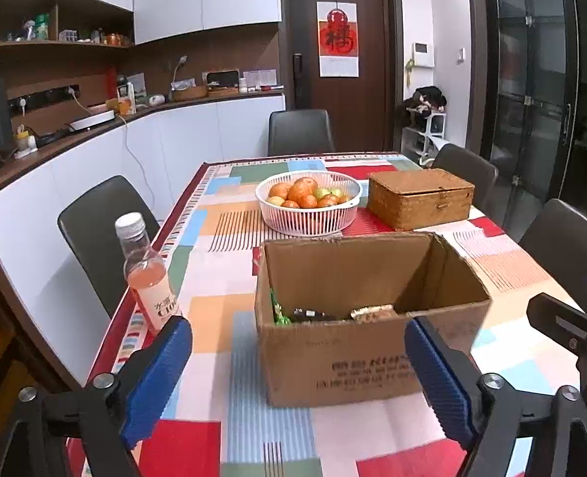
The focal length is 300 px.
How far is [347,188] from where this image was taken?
779 millimetres

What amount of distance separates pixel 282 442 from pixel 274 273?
0.212 metres

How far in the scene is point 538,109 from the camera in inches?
45.21

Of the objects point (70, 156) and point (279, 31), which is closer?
point (70, 156)

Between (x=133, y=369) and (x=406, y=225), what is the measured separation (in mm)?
663

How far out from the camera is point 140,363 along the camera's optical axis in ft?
0.278

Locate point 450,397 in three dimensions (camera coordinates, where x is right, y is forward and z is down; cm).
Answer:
(4.8, 7.4, 4.9)

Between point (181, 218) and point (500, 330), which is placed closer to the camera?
point (500, 330)

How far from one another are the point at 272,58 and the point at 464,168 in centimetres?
171.1

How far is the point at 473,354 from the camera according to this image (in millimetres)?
358

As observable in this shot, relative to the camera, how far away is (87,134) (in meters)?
1.048

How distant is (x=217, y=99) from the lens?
6.035 ft

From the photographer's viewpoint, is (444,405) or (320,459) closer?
(444,405)

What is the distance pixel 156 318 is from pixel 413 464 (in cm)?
39.0

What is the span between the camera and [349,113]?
2412mm

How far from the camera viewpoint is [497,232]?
640mm

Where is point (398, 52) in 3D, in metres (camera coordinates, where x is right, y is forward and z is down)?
(0.831, 1.985, -1.485)

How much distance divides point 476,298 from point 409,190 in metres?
0.408

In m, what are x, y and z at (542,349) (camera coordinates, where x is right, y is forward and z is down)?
(0.392, 0.332, 0.176)

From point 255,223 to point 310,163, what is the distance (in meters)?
0.506

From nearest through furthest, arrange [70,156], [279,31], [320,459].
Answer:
[320,459], [70,156], [279,31]

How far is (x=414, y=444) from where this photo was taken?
264mm

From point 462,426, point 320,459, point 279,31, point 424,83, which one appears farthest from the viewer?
point 424,83
